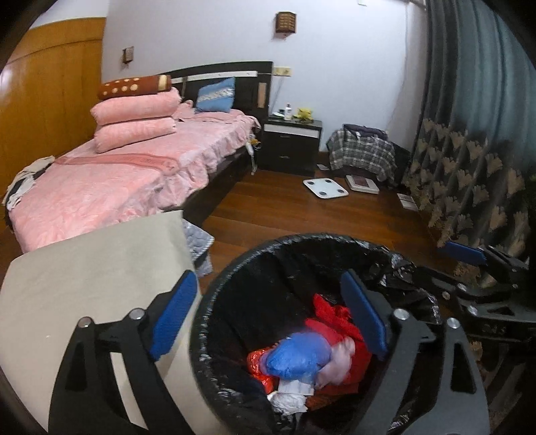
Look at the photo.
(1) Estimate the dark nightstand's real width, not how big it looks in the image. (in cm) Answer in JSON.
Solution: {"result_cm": 48.6}
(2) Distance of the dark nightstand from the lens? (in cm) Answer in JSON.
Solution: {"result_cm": 163.8}
